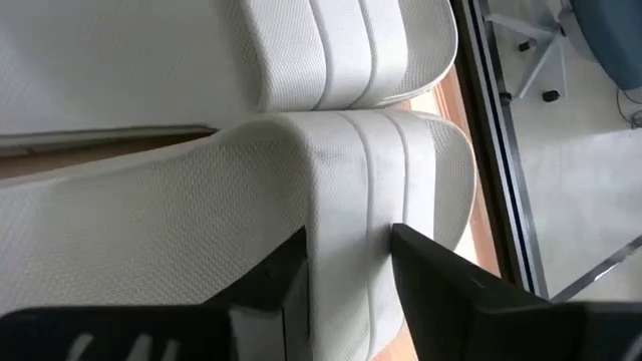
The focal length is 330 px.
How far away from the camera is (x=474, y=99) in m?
0.275

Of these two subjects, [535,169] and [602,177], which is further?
[602,177]

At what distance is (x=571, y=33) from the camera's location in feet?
4.623

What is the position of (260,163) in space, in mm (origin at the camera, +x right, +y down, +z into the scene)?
(-24, -6, 119)

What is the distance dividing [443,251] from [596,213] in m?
2.614

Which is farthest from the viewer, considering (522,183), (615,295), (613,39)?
(615,295)

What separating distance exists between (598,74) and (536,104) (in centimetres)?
72.3

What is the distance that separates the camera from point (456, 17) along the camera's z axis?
27.2 cm

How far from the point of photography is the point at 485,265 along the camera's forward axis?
26.1 cm

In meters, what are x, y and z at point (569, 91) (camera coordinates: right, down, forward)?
(1.477, -0.546, 1.973)

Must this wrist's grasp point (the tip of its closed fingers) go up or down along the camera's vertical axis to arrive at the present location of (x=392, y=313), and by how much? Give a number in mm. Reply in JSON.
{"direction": "down", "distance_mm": 28}

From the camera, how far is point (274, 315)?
5.3 centimetres

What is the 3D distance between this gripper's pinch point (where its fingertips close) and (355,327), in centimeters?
2.8

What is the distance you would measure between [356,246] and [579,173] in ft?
8.050

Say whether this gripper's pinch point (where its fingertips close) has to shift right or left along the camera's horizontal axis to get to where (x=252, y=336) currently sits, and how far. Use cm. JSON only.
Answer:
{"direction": "left", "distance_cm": 2.0}

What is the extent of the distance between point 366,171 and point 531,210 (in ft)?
6.574

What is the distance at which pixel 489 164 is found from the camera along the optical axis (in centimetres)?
27.8

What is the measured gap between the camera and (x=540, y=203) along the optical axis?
1806 millimetres

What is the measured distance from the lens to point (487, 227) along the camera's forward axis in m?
0.271

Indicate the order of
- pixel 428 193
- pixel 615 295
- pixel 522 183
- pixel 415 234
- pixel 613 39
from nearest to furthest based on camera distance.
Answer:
pixel 415 234 → pixel 428 193 → pixel 613 39 → pixel 522 183 → pixel 615 295

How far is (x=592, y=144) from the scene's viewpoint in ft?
6.808

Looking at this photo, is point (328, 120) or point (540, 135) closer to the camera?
point (328, 120)

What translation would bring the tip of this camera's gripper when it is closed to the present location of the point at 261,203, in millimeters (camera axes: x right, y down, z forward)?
(-35, -10, 13)

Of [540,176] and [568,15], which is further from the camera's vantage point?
[540,176]

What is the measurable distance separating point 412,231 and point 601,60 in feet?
5.722

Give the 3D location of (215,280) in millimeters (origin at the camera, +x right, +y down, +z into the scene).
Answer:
(-41, 36, 119)

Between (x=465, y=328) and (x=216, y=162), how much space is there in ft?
0.311
